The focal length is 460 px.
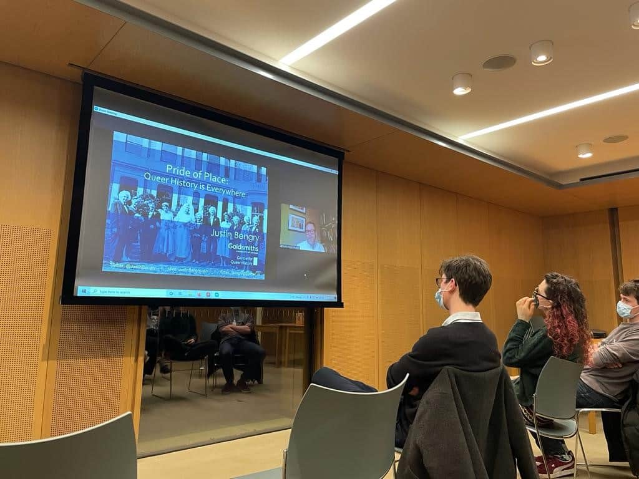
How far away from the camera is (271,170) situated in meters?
3.72

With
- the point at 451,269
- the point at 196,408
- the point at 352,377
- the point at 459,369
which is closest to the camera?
the point at 459,369

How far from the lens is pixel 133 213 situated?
3.01 meters

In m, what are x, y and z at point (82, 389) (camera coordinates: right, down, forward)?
(-1.53, 0.97, 2.99)

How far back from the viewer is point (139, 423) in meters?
3.27

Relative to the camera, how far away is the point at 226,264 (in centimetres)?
340

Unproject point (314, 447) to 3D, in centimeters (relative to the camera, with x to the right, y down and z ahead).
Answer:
(-2, 68, 151)

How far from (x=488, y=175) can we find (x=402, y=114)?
5.51 feet

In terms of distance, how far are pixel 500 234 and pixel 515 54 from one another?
379 cm

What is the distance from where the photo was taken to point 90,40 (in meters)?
2.65

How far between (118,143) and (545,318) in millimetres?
2946

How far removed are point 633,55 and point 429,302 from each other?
3079mm

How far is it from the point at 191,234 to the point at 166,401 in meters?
1.27

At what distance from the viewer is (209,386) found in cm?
372

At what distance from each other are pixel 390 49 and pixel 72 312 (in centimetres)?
265

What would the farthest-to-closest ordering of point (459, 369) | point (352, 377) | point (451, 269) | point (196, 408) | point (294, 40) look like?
point (352, 377) > point (196, 408) > point (294, 40) > point (451, 269) > point (459, 369)

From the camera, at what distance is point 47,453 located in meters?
1.10

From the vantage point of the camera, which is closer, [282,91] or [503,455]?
[503,455]

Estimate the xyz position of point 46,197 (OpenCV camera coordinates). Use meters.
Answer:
(-1.73, -0.27, 2.95)

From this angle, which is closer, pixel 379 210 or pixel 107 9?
pixel 107 9

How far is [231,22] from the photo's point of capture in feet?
8.93

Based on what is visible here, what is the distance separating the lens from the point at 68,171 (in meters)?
3.05
